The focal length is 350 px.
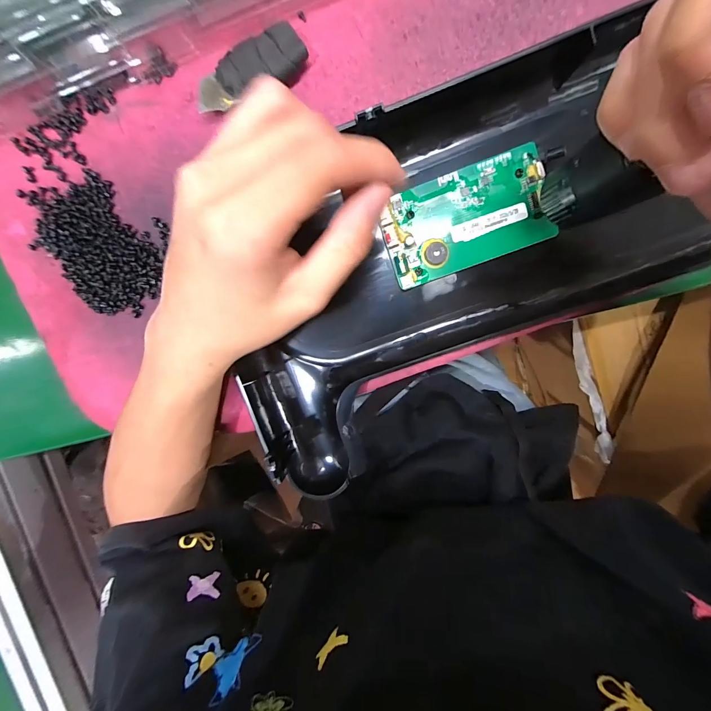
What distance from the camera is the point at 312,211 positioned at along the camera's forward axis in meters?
0.129

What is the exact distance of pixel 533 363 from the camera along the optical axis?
713mm

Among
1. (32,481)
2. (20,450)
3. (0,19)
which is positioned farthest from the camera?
(32,481)

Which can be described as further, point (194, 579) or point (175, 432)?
point (194, 579)

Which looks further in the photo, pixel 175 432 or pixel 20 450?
pixel 20 450

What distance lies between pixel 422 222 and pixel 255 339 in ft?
0.447

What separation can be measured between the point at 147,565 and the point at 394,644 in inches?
7.18

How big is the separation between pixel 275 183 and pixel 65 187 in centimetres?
21.9

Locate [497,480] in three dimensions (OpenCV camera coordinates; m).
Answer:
(0.149, 0.132, 0.363)

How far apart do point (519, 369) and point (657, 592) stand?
59.7 cm

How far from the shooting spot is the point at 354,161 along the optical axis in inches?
5.00

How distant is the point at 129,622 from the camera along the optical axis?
236 mm

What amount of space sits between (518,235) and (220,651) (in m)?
0.338

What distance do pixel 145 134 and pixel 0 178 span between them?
0.353 feet

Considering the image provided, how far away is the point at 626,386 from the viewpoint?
0.512m

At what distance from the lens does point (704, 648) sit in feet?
0.614

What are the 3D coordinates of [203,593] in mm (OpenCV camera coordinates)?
(-110, 172, 249)

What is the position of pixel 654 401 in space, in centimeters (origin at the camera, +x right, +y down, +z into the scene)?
(40.9, 6.3, 47.2)

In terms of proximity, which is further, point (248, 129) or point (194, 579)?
point (194, 579)

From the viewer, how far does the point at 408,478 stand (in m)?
0.371

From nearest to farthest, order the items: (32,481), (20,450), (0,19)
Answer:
(0,19) → (20,450) → (32,481)

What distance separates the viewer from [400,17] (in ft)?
0.710

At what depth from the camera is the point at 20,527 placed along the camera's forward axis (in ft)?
1.067
